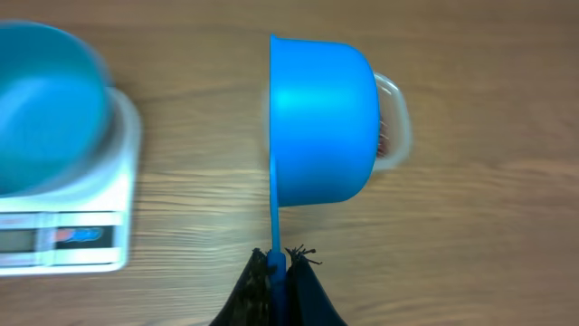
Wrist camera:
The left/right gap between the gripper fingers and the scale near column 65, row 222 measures 24 centimetres to the left.
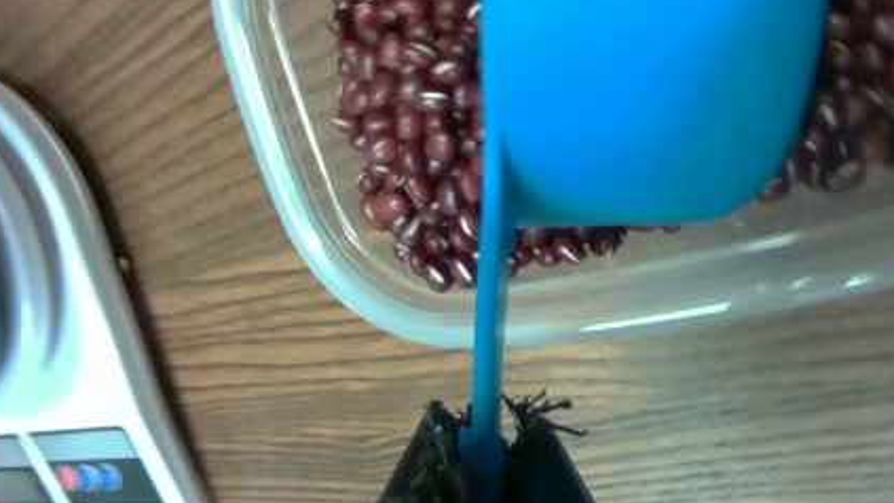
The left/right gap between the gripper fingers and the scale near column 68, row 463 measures 19 centimetres to the left.
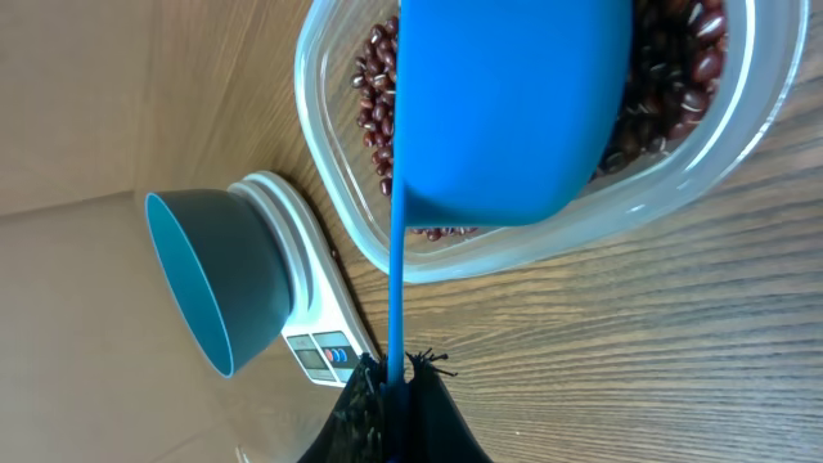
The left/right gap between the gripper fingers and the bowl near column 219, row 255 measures 14 centimetres to the left.
